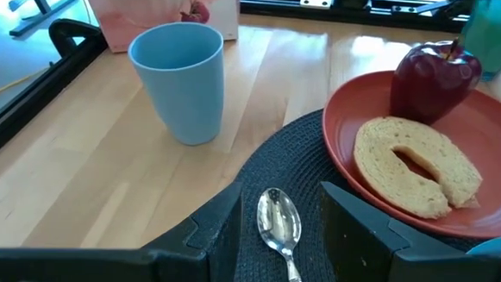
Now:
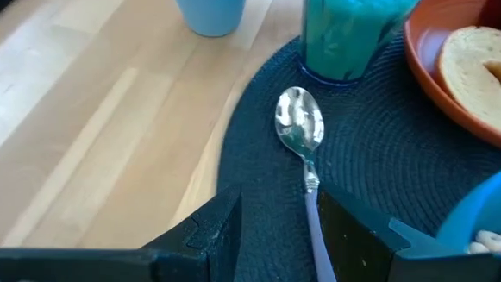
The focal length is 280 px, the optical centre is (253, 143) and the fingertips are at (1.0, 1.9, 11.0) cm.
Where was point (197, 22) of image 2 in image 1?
[182, 132]
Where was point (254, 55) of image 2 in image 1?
[234, 158]
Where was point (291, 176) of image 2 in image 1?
[277, 276]
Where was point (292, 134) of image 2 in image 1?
[274, 236]
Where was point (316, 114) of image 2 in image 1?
[293, 214]
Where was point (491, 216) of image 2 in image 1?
out of view
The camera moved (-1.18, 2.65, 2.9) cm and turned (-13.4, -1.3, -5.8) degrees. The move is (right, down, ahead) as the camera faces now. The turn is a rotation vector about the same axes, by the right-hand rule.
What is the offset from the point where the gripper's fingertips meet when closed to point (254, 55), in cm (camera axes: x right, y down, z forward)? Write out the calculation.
Same point in image 1: (234, 158)
Lens distortion: small
Corrected for the turn = (234, 158) rotated by (13.4, 1.3, 5.8) degrees = (242, 90)
Parallax in y = 90 - 55 = 35 px
Pixels from centre = 90 - 143 = -53 px
Depth = (focal length * move down - pixels from centre * move ahead) / parallax = (280 * 2.65 - (-53) * 2.9) / 35 = (742 - (-153.7)) / 35 = 895.7 / 35 = 25.6 cm
Right of the camera = (x - centre x) * depth / focal length = (254 - 253) * 25.6 / 280 = 0.1 cm
Down from the camera = (y - centre y) * depth / focal length = (55 - 143) * 25.6 / 280 = -8.0 cm
From the fingertips = (right, down, depth) - fingertips = (0.1, -8.0, 25.6) - (1.0, 1.9, 11.0) = (-0.9, -9.9, 14.6) cm
Between the fingers? no
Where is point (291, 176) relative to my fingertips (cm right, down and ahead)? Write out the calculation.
Same point in image 1: (277, 276)
Lens distortion: small
Corrected for the turn = (277, 276) rotated by (13.4, 1.3, 5.8) degrees = (272, 205)
Parallax in y = 205 - 176 = 29 px
Pixels from centre = 205 - 143 = 62 px
Depth = (focal length * move down - pixels from centre * move ahead) / parallax = (280 * 2.65 - 62 * 2.9) / 29 = (742 - 179.8) / 29 = 562.2 / 29 = 19.4 cm
Right of the camera = (x - centre x) * depth / focal length = (291 - 253) * 19.4 / 280 = 2.6 cm
Down from the camera = (y - centre y) * depth / focal length = (176 - 143) * 19.4 / 280 = 2.3 cm
From the fingertips = (right, down, depth) - fingertips = (2.6, 2.3, 19.4) - (1.0, 1.9, 11.0) = (1.6, 0.4, 8.4) cm
Between the fingers? no
